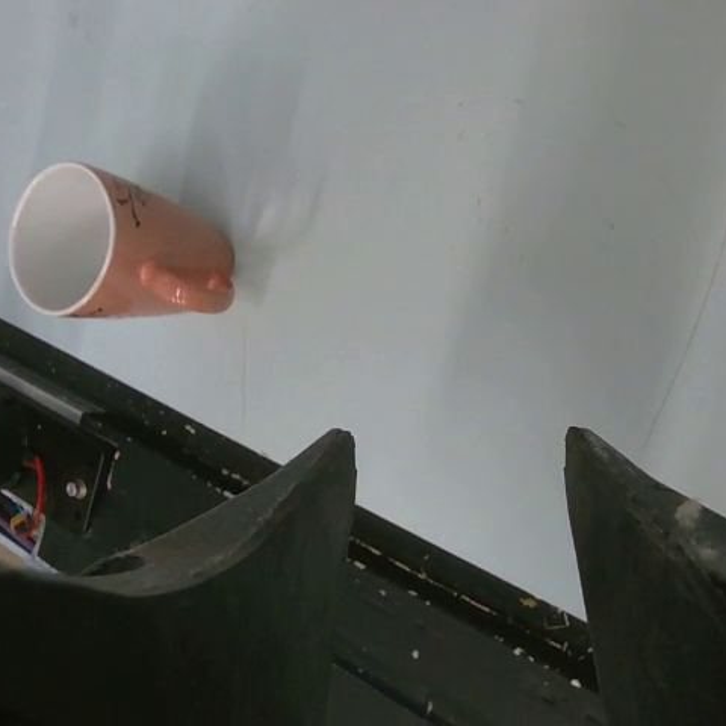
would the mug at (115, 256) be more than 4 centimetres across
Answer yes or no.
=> yes
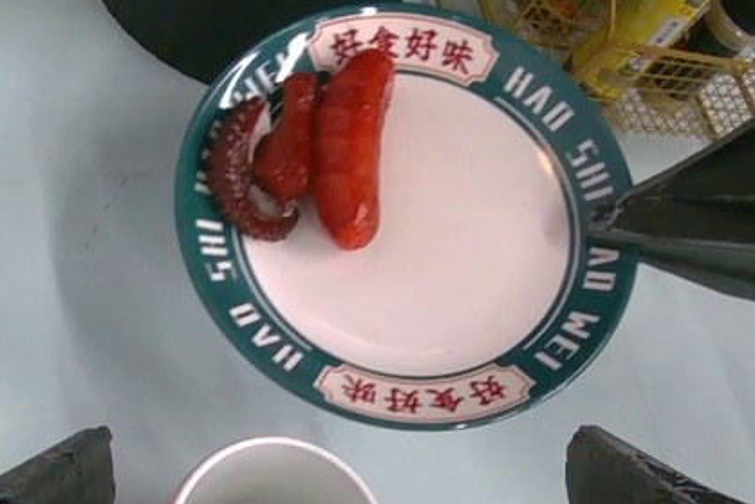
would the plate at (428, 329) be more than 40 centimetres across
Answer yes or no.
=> no
